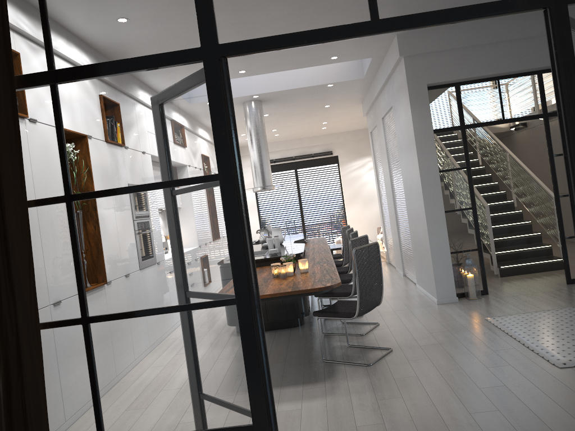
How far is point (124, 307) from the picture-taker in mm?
2065

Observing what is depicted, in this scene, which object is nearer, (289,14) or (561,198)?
(289,14)

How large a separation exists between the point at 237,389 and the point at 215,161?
3.09ft

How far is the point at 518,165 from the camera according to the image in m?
8.32

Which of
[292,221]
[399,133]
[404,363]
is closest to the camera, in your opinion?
[404,363]

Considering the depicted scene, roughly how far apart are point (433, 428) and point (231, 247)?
1901mm

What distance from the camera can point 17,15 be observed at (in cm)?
209

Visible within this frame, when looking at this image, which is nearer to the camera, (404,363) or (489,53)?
(404,363)

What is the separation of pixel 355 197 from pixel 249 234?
12.6m

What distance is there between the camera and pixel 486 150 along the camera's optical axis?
9.68 metres

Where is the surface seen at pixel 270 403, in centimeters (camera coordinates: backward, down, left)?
(-202, 81, 7)

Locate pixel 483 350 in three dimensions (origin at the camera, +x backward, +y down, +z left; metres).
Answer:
(-4.26, 1.27, -1.68)

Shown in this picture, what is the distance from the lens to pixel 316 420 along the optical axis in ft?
11.0

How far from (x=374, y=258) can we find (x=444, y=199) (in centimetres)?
221

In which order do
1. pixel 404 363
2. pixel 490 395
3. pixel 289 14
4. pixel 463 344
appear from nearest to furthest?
1. pixel 289 14
2. pixel 490 395
3. pixel 404 363
4. pixel 463 344

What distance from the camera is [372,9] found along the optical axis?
200 cm

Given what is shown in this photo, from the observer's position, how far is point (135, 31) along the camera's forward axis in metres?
2.06

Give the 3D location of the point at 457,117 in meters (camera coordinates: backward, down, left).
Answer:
(-6.29, -1.08, -2.15)

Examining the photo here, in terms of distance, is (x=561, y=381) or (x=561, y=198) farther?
(x=561, y=198)

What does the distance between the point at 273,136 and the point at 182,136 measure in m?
11.5

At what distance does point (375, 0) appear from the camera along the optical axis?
6.57 ft

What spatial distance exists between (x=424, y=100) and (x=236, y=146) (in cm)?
463

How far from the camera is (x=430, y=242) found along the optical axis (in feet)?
20.1
